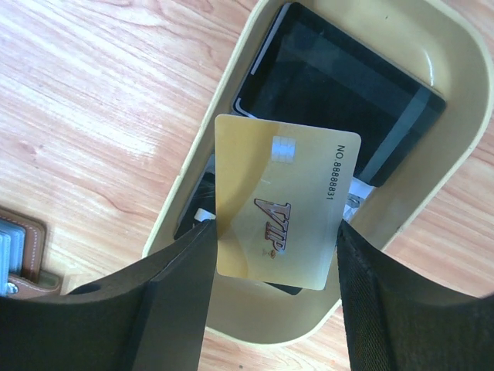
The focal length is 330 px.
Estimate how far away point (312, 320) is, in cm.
18.5
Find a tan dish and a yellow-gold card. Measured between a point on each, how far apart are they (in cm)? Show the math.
Tan dish: pixel (413, 30), depth ~ 15.2 cm
Yellow-gold card: pixel (285, 162), depth ~ 12.7 cm
Difference across the image ~ 8.5 cm
Depth difference = 15.2 - 12.7 = 2.5 cm
Distance = sqrt(difference across the image**2 + depth difference**2) = sqrt(8.5**2 + 2.5**2) = 8.9 cm
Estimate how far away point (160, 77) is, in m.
0.169
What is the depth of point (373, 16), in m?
0.151
